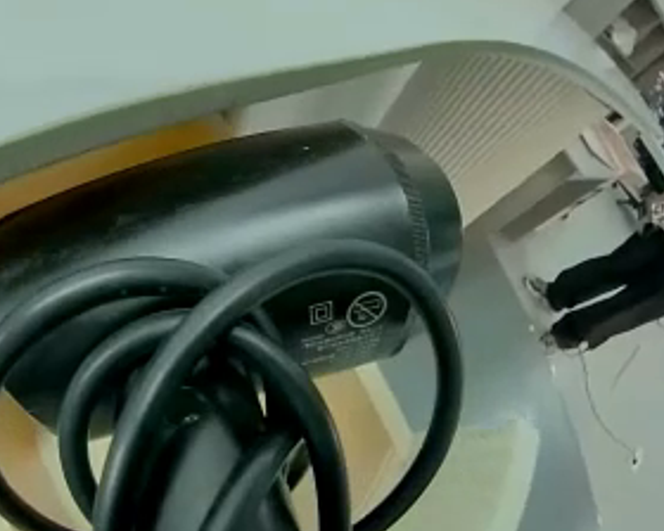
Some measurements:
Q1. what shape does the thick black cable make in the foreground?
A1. it curves around in big rounded loops.

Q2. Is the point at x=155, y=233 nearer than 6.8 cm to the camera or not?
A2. No.

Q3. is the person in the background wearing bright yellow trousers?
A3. no, they're dark

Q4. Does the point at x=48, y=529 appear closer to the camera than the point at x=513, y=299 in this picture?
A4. Yes.

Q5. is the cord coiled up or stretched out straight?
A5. coiled up

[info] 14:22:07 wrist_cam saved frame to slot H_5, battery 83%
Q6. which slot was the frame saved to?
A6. slot H_5

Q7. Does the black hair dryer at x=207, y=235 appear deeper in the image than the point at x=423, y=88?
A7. No.

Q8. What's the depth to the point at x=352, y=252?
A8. About 8.3 cm.

